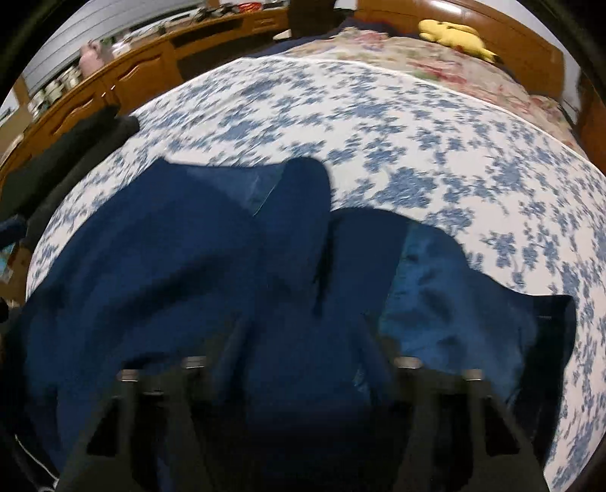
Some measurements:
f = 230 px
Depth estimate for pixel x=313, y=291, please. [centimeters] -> Its depth is about 17.6 centimeters.
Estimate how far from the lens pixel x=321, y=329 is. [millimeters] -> Maybe 159 millimeters.
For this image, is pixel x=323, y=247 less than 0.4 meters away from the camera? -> Yes.
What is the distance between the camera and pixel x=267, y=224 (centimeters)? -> I'd say 21.8 centimeters.
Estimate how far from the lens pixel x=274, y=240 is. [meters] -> Looks like 0.206 meters.
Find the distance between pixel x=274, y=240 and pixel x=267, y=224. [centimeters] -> It's about 2.1 centimeters.
